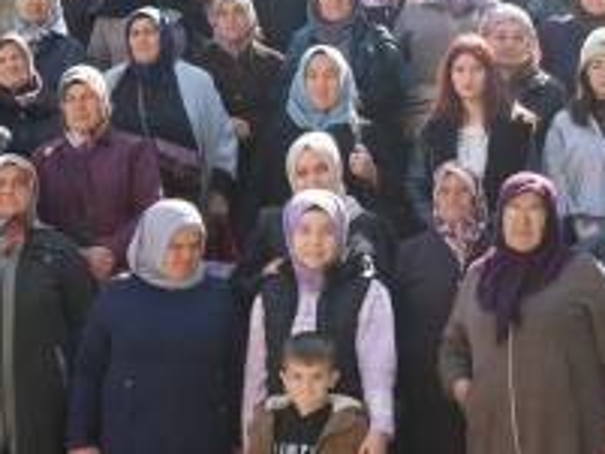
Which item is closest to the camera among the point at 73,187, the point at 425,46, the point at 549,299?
the point at 549,299

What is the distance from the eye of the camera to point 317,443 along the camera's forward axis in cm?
520

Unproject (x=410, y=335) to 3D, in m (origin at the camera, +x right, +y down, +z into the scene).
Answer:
(0.36, 0.36, 5.63)

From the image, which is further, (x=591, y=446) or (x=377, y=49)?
(x=377, y=49)

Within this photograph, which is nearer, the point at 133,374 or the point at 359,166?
the point at 133,374

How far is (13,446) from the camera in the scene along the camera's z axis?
573 cm

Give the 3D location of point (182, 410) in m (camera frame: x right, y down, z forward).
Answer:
(-0.38, 0.58, 5.42)

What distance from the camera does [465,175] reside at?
18.6 feet

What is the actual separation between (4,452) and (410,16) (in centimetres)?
288

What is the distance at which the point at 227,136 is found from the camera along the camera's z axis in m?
6.85

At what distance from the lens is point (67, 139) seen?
20.8 ft

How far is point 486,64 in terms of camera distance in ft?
20.8

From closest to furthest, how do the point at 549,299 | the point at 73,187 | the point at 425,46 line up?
1. the point at 549,299
2. the point at 73,187
3. the point at 425,46

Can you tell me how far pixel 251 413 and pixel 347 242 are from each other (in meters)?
0.65

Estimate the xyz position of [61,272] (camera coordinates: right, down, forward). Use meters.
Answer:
(-0.81, 0.15, 5.80)

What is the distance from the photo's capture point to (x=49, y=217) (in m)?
6.30

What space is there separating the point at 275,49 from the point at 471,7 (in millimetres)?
1006

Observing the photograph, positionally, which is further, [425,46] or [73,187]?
[425,46]

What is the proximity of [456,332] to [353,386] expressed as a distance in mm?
367

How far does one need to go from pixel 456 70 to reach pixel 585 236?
792mm

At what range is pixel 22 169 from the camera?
228 inches

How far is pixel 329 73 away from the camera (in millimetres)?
6501

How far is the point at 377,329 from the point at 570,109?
56.7 inches
